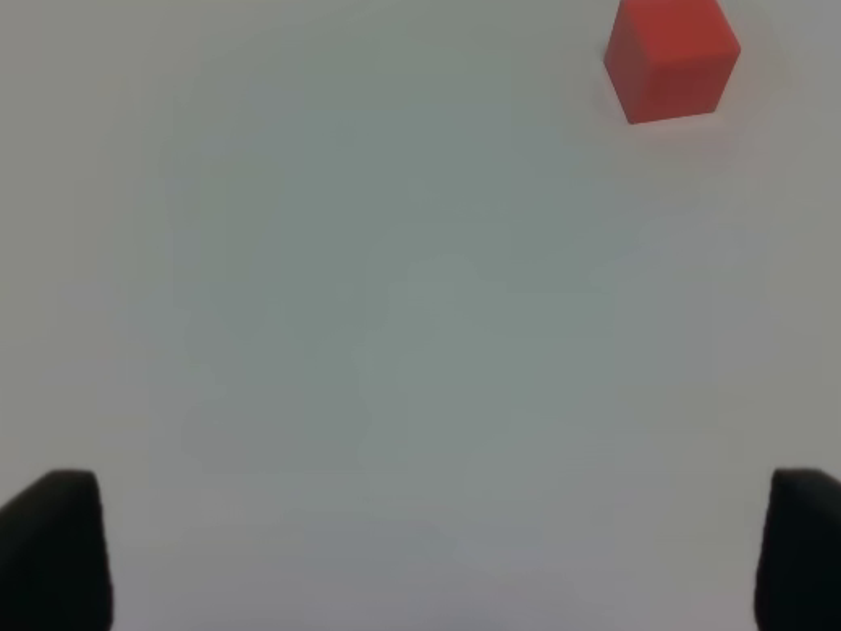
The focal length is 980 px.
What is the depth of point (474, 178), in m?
0.403
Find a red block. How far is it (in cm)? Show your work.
Location: (675, 49)
Edges: (605, 63), (738, 43)
Span in the image = √((738 − 605)² + (63 − 43)²) = 134 px
Real span ≈ 5.7 cm
Depth = focal length × real span ÷ span in the image = 980 × 5.7 ÷ 134 = 41.7 cm
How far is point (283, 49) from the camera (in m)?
0.440
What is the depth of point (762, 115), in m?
0.425
